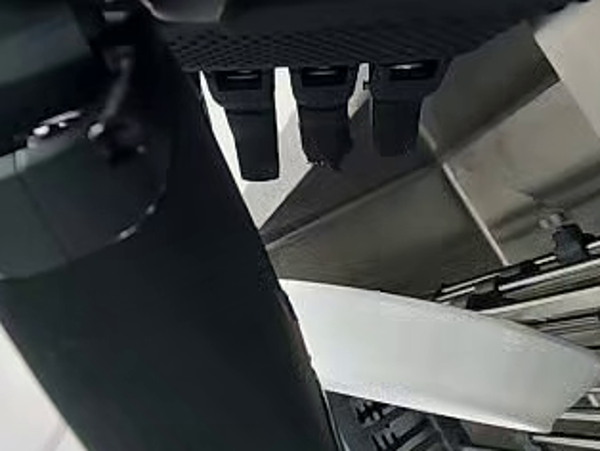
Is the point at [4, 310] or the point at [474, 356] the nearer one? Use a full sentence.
Between the point at [4, 310] and the point at [474, 356], the one that comes first in depth is the point at [4, 310].
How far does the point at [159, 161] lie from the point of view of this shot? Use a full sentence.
The z-distance from the camera to the point at [159, 161] is 5.6 cm.
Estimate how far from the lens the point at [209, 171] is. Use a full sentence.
The point at [209, 171] is at a depth of 6.1 cm.
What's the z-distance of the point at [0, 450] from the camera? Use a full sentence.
The distance between the lens and the point at [0, 450] is 44.0 cm.
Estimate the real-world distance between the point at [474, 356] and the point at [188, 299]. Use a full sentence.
distance from the point at [474, 356] to the point at [188, 299] is roughly 16.4 cm
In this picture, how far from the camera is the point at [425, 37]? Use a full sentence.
Looking through the camera, the point at [425, 37] is about 8.0 cm away.
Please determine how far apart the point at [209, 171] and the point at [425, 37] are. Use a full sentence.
From the point at [209, 171] to the point at [425, 37] it is 3.9 cm.
